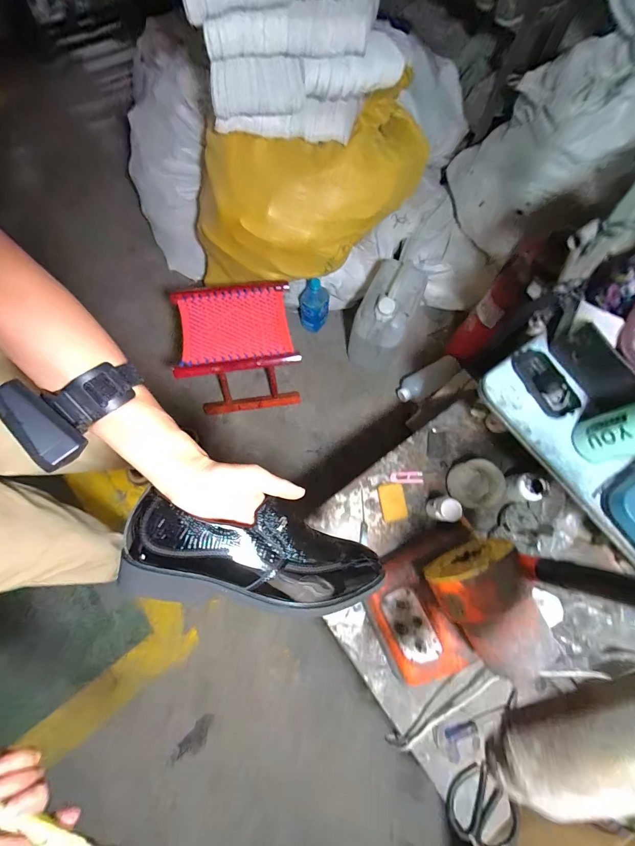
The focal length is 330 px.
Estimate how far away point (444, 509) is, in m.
0.609
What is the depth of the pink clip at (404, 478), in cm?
68.5
